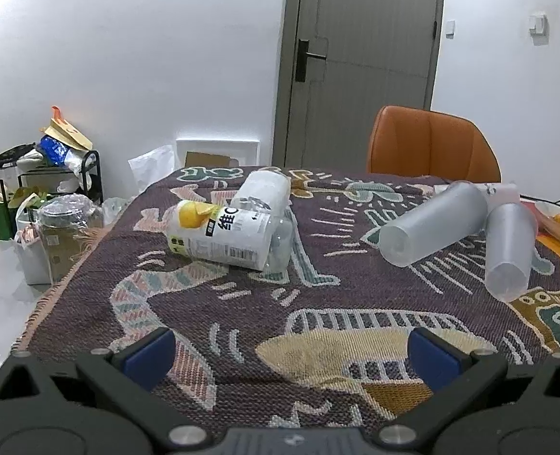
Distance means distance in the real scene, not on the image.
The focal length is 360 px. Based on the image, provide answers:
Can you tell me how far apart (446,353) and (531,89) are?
1.410 m

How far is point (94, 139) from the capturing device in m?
1.772

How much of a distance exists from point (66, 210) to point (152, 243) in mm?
1092

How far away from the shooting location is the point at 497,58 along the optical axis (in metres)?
1.215

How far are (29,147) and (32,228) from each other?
2.079ft

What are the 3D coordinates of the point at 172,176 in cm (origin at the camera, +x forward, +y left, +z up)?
(65.3, 20.3, 9.7)

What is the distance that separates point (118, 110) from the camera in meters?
1.726

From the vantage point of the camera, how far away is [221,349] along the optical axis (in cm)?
26.8

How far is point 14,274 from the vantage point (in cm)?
148.2

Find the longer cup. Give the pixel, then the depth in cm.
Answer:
(433, 222), 42.2 cm

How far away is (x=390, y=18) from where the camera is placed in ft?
5.348

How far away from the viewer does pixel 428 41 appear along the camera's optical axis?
1.692m

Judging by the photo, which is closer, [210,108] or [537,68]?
[537,68]

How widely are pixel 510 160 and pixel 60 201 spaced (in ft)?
6.060

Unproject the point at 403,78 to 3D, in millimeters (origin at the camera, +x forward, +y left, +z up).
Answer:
(1777, -673, 829)

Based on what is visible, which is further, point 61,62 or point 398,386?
point 61,62

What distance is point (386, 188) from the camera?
2.152ft

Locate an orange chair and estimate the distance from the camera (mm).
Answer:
(432, 144), 1015 mm
